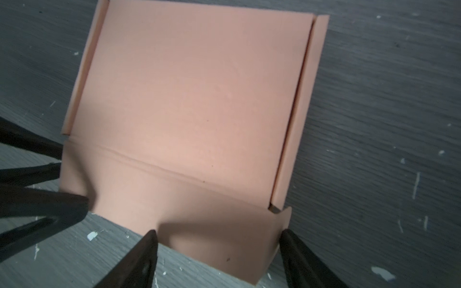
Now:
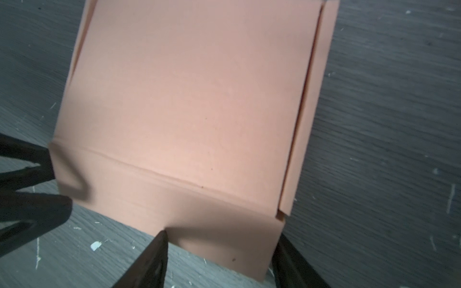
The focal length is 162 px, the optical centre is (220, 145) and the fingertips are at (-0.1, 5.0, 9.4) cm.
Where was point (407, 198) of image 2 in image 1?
[378, 186]
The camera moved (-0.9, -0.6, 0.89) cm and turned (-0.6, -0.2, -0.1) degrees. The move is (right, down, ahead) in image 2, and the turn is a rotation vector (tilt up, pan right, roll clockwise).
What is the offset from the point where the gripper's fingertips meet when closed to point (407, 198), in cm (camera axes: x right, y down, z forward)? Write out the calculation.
Match in image 1: (378, 186)
Lens distortion: small
Corrected for the turn = (378, 186) rotated by (0.6, 0.2, 0.1) degrees = (379, 185)
Shift in x = 379 − 407 = -28 px
Pixels from centre = 379 − 220 = 159 px
Depth = (focal length × move right − pixels from centre × move ahead) / shift = (162 × (-0.9) − 159 × 0.89) / (-28) = (-145.8 − 141.51) / (-28) = -287.31 / (-28) = 10.3 cm
Right of the camera ≈ 12.0 cm
Down from the camera ≈ 3.2 cm
Offset = (right, down, depth) − fingertips = (12.0, 3.2, 10.3) − (-0.1, 5.0, 9.4) = (12.1, -1.8, 0.9) cm
Between the fingers? no
